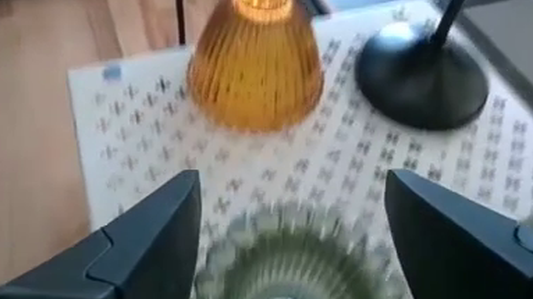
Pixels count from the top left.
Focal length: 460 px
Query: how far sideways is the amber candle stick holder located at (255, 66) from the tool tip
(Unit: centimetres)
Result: Something like 1.4 cm to the left.
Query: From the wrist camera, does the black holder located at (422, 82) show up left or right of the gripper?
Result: It's right for the black holder located at (422, 82).
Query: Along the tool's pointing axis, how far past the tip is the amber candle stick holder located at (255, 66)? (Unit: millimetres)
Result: Looks like 97 mm.
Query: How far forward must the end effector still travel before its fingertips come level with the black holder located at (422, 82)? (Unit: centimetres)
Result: 11.5 cm.
